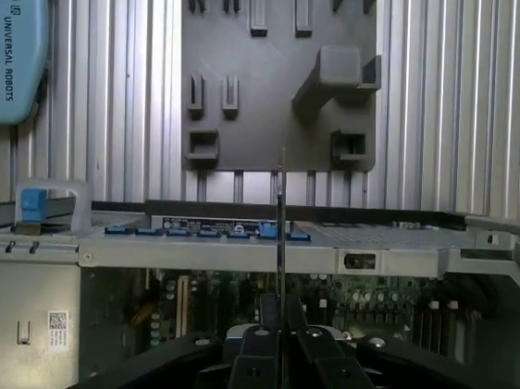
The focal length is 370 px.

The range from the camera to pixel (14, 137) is 15 inches.
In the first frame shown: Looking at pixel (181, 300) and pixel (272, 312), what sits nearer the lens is pixel (272, 312).
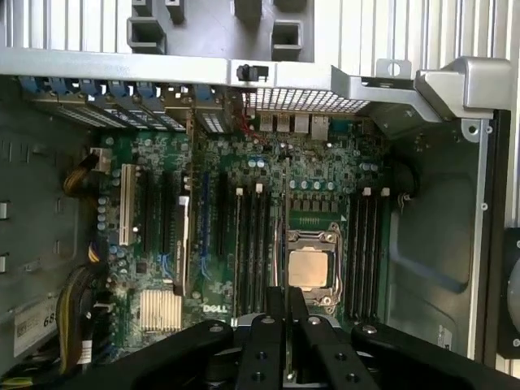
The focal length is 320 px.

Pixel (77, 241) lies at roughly 13 inches from the camera.
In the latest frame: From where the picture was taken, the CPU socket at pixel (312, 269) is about 14 inches away.
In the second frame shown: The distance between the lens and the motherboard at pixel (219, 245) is 14 inches.
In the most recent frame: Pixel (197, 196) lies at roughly 12 inches from the camera.
